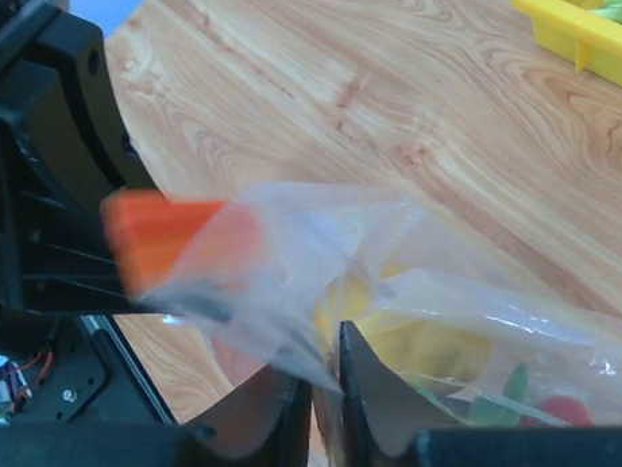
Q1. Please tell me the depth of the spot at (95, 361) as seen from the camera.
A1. 17.4 inches

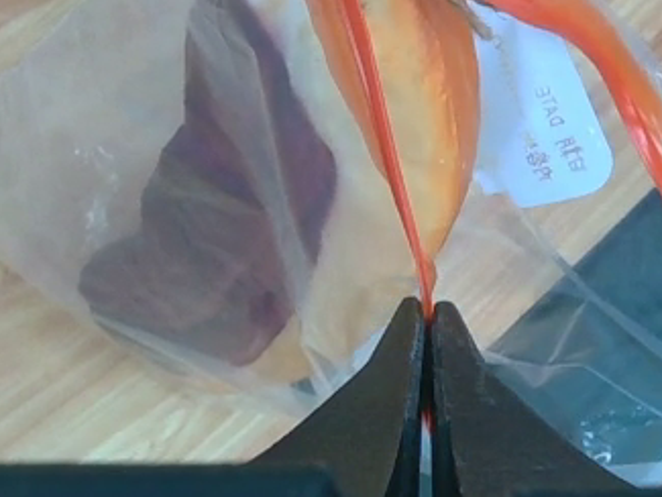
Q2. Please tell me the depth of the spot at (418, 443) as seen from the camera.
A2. 3.3 inches

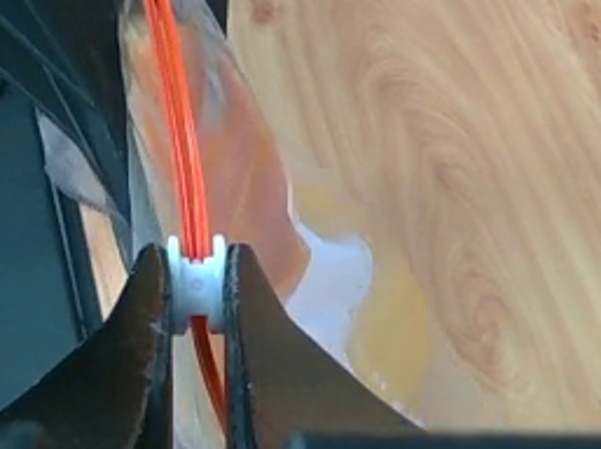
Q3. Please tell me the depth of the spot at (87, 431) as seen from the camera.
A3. 2.9 inches

